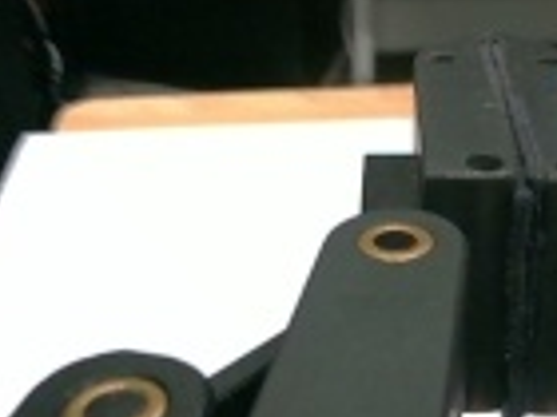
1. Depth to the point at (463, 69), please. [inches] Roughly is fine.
Its depth is about 4 in.
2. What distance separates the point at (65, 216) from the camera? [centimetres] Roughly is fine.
41 cm.
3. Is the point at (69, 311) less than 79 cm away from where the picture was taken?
yep
